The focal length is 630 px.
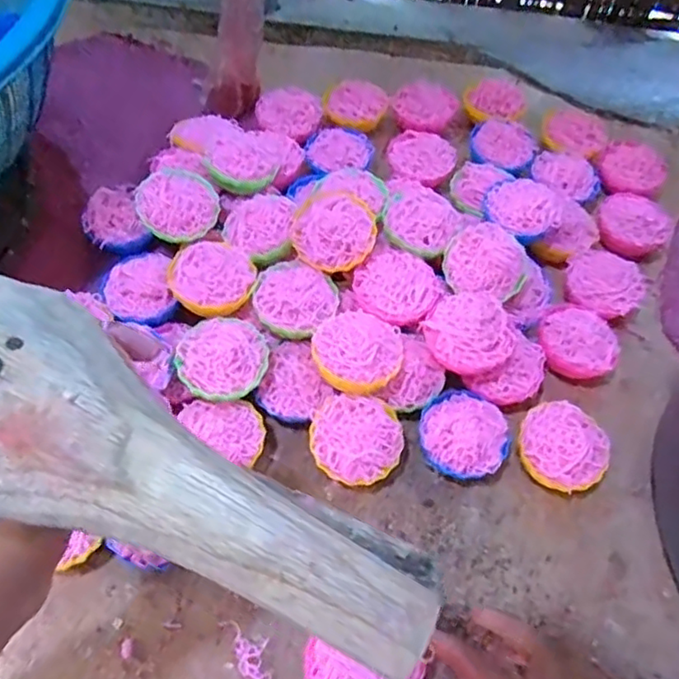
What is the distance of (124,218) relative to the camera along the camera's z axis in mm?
491

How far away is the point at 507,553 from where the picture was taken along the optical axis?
1.349ft

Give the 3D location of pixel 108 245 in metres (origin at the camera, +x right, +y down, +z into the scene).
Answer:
(-0.178, -0.073, 0.483)

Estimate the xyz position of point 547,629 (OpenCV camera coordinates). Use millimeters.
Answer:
(129, 180, 388)

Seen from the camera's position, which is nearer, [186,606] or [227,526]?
[227,526]

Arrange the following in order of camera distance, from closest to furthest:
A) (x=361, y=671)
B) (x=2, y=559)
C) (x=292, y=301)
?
(x=2, y=559) → (x=361, y=671) → (x=292, y=301)

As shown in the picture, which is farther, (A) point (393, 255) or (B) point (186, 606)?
(A) point (393, 255)

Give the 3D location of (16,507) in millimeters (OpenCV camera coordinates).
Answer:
(-84, 44, 163)

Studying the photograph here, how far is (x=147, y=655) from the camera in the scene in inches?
14.49

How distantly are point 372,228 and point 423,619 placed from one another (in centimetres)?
33.1

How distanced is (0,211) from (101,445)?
1.373 ft

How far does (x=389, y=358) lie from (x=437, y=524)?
0.116 metres

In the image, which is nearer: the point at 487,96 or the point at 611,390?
the point at 611,390

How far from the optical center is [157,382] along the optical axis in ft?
1.354

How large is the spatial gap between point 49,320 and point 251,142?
0.377 m

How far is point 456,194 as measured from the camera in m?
0.539

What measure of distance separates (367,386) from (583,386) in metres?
0.181

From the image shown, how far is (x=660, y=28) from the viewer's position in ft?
2.434

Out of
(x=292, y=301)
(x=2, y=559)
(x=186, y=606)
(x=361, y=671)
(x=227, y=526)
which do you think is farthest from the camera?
(x=292, y=301)

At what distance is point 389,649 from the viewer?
151 mm

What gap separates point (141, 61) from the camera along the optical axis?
642 millimetres

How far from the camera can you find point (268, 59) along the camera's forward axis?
0.668 metres

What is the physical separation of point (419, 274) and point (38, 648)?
1.110 ft
